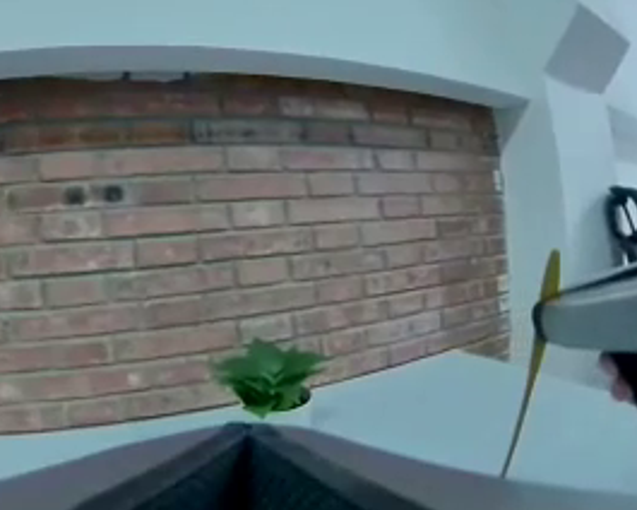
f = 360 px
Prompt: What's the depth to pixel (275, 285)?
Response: 73.9 cm

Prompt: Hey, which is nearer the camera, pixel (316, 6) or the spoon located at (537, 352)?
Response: the spoon located at (537, 352)

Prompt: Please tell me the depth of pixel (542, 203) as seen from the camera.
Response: 97.7 cm

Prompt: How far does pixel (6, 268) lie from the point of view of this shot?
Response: 50.0 cm

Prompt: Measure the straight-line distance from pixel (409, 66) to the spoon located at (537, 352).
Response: 72.6 cm

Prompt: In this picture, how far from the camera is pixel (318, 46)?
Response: 63.6 cm

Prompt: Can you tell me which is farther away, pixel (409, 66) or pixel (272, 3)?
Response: pixel (409, 66)

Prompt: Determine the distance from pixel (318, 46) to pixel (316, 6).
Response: 9.5 cm

